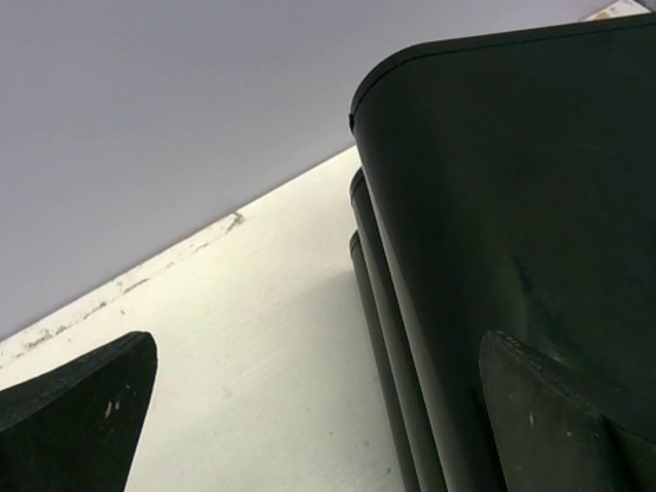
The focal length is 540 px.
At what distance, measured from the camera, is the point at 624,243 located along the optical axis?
16.5 cm

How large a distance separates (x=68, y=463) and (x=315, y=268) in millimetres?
286

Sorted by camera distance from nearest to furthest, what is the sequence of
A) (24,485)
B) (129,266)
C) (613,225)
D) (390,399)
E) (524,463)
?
1. (24,485)
2. (524,463)
3. (613,225)
4. (390,399)
5. (129,266)

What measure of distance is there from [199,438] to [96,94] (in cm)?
20.1

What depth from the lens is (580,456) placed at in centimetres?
8.5

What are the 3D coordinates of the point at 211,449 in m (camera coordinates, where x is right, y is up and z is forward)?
(-0.070, -0.122, 0.317)

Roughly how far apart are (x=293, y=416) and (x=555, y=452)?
249mm

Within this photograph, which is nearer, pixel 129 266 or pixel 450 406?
pixel 450 406

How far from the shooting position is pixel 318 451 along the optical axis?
0.32 m

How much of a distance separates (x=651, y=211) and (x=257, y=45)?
232mm

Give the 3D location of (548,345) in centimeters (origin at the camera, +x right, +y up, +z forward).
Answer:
(6.2, -2.8, 15.0)

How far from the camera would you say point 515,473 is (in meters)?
0.12

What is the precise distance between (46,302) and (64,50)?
6.95 inches

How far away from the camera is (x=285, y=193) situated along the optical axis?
41.7cm

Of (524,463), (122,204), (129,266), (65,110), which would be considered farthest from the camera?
(129,266)

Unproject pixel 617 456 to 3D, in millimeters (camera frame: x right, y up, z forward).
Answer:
(41, -30, 74)

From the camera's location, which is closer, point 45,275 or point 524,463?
point 524,463

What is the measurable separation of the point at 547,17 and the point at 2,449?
51.9cm

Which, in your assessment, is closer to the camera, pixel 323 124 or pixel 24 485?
pixel 24 485

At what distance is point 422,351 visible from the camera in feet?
0.54

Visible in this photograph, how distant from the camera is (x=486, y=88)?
7.78 inches

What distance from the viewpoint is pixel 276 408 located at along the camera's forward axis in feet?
1.08

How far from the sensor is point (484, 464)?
0.454ft
